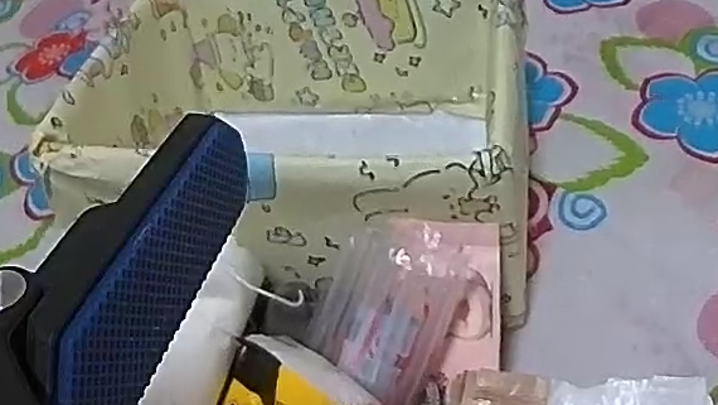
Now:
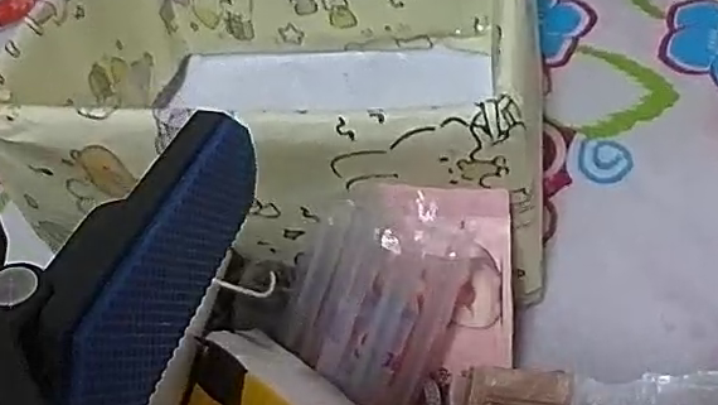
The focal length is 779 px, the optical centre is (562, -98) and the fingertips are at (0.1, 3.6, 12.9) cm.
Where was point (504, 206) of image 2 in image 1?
[495, 238]
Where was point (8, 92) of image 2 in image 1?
[66, 135]
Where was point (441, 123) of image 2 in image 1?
[444, 166]
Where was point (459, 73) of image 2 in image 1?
[455, 134]
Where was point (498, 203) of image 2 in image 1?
[490, 236]
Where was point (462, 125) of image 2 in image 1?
[462, 169]
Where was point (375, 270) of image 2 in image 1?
[388, 285]
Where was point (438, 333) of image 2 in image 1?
[438, 341]
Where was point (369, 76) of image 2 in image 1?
[376, 133]
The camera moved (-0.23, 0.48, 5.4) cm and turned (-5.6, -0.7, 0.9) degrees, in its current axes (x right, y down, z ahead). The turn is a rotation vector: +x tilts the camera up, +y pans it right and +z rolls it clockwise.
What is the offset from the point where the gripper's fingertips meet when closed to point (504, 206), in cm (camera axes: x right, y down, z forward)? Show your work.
In image 1: (495, 238)
Lens distortion: too large to triangulate
Estimated depth ≈ 21.7 cm
Right of the camera ≈ -1.7 cm
Down from the camera ≈ 8.9 cm
Offset = (right, down, depth) - fingertips = (-1.7, 8.9, 21.7) - (0.1, 3.6, 12.9) = (-1.8, 5.3, 8.8) cm
Would the fingertips close on that exact spot? no
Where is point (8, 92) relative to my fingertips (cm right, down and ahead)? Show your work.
In image 1: (66, 135)
Lens distortion: too large to triangulate
Estimated depth ≈ 22.4 cm
Right of the camera ≈ -20.2 cm
Down from the camera ≈ 6.9 cm
Offset = (right, down, depth) - fingertips = (-20.2, 6.9, 22.4) - (0.1, 3.6, 12.9) = (-20.3, 3.3, 9.5) cm
Would the fingertips close on that exact spot? no
